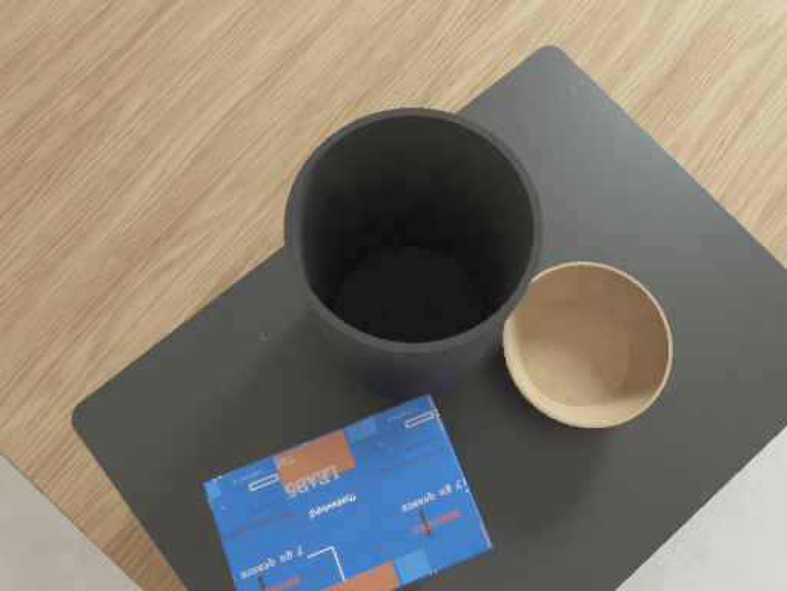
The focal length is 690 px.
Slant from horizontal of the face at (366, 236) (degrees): 90
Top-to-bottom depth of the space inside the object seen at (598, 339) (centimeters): 2.9
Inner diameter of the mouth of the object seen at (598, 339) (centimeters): 9.0
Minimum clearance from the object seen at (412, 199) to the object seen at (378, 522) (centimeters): 1.3
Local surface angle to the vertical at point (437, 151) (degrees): 0
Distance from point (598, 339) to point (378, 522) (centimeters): 21.4
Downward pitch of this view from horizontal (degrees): 75
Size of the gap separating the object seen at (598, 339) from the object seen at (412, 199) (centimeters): 0.5
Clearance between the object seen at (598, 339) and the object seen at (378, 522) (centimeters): 5.5
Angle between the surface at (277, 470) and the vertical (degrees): 90
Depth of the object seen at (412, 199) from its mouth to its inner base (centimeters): 16.5
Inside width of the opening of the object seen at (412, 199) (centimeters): 9.4
